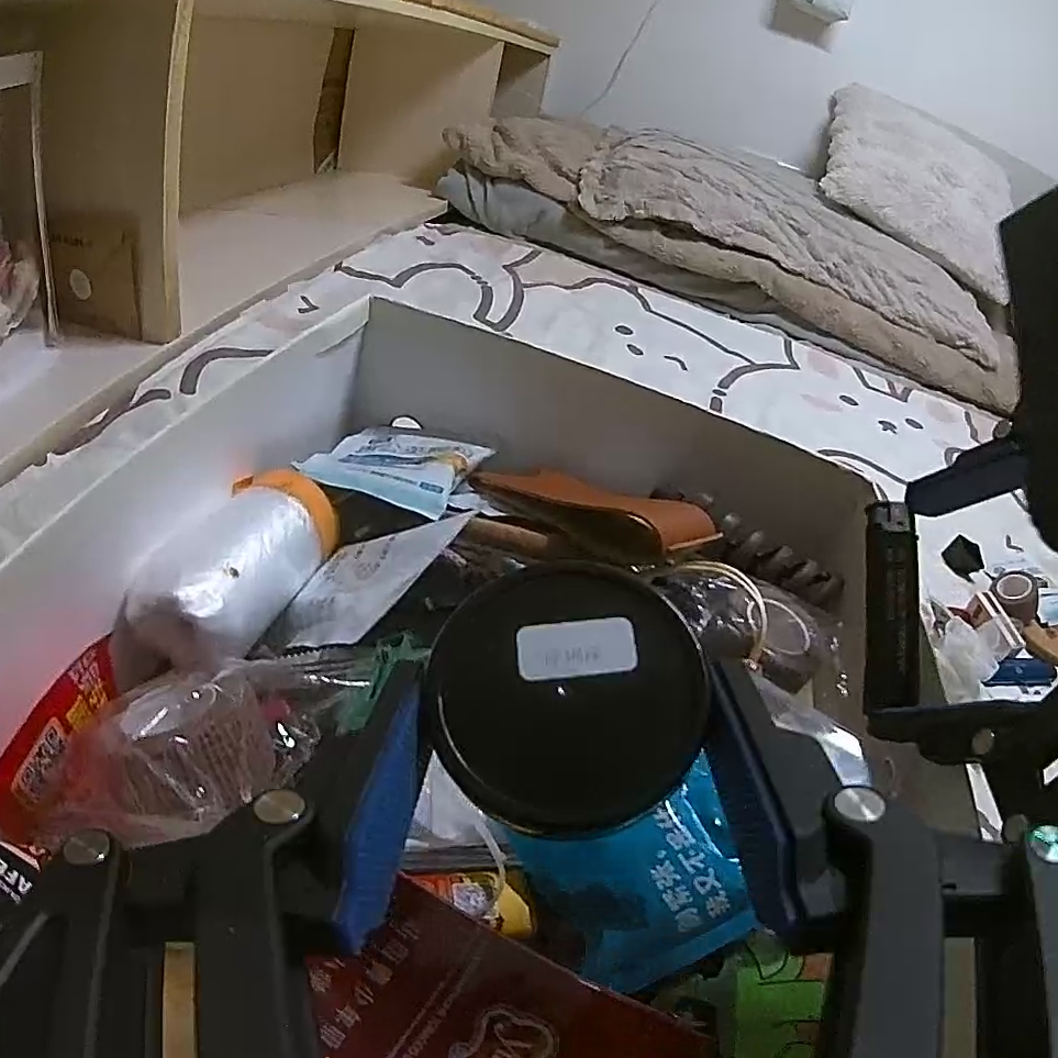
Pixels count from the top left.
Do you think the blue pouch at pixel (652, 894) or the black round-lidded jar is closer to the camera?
The black round-lidded jar.
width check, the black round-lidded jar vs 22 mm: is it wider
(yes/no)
Yes.
